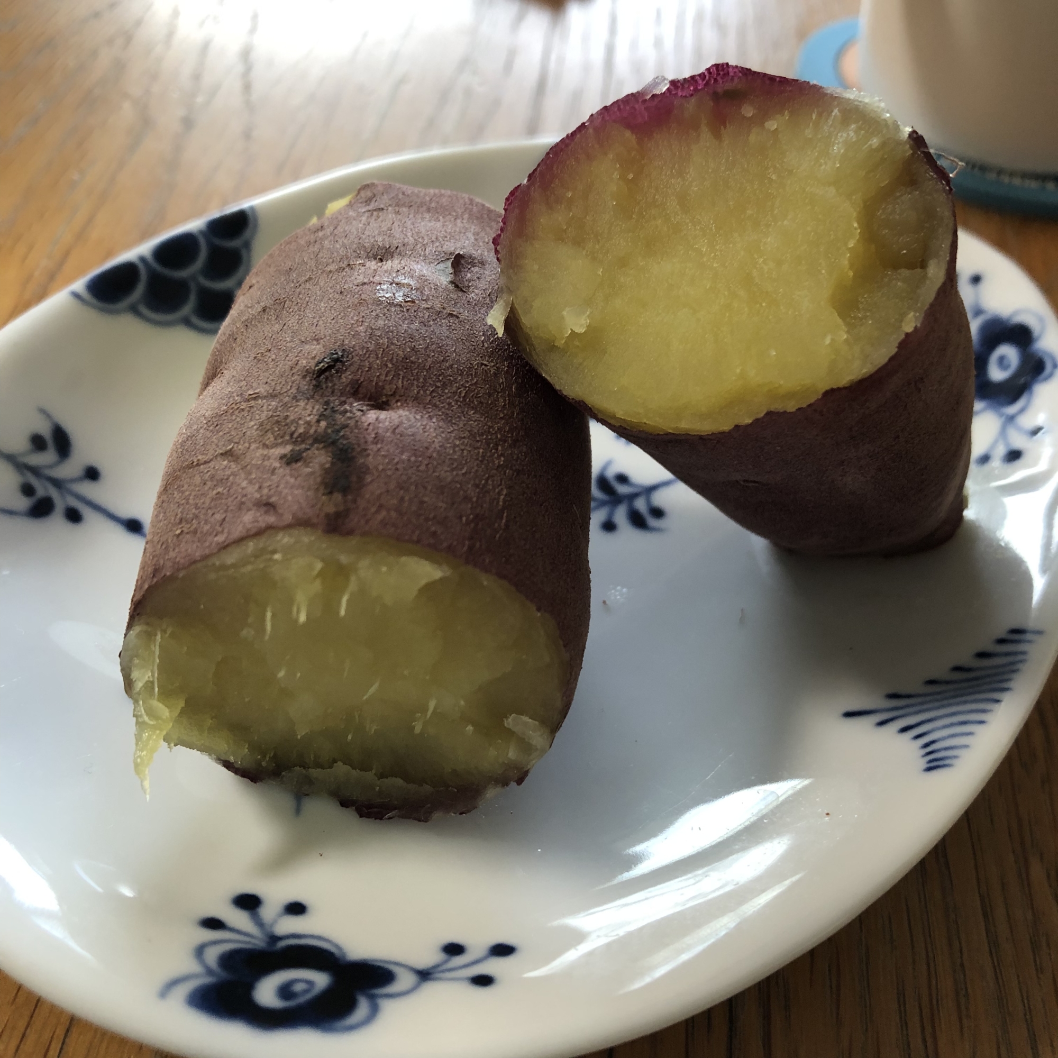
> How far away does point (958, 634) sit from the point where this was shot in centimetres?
19.8
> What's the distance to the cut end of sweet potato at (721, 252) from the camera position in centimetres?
17.2
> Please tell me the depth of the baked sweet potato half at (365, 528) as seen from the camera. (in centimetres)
16.6
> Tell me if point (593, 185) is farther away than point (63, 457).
no
